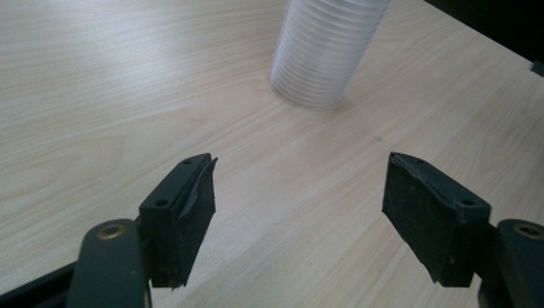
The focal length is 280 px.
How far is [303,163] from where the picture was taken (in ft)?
0.670

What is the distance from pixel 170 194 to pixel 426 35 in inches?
18.08

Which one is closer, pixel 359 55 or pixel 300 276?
pixel 300 276

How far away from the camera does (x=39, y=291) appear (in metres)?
0.057

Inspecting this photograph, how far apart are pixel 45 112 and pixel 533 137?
0.447 meters

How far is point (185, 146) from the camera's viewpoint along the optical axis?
0.190 metres

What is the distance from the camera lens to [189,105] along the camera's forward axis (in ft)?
0.700

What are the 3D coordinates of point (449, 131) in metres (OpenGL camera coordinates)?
(0.174, 0.022, -0.272)

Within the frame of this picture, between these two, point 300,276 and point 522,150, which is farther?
point 522,150

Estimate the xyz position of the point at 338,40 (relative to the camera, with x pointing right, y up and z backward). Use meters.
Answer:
(0.046, 0.079, -0.194)

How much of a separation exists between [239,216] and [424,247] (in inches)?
4.31

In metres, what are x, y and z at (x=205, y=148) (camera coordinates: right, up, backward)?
(-0.046, 0.004, -0.193)

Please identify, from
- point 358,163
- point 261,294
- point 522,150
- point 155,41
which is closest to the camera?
point 261,294

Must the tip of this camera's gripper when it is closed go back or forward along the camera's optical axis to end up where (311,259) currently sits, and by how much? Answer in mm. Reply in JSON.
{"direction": "forward", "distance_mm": 48}

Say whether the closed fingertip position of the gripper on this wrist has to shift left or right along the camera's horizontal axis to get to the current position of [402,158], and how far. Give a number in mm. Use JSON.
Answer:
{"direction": "right", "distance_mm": 35}

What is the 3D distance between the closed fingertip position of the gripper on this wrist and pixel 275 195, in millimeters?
72

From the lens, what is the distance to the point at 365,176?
210 mm

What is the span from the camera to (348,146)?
225mm

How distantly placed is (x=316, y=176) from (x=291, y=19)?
114mm

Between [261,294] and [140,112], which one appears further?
[140,112]

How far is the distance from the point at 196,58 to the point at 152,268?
0.218 metres

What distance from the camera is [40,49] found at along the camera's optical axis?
0.704 feet

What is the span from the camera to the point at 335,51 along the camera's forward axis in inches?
7.92

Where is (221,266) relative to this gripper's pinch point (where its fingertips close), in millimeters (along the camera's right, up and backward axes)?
(-37, -52, -35)

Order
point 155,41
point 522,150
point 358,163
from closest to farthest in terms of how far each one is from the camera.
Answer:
point 358,163
point 155,41
point 522,150

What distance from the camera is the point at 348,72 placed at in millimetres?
225

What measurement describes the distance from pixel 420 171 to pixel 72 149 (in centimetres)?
18.8
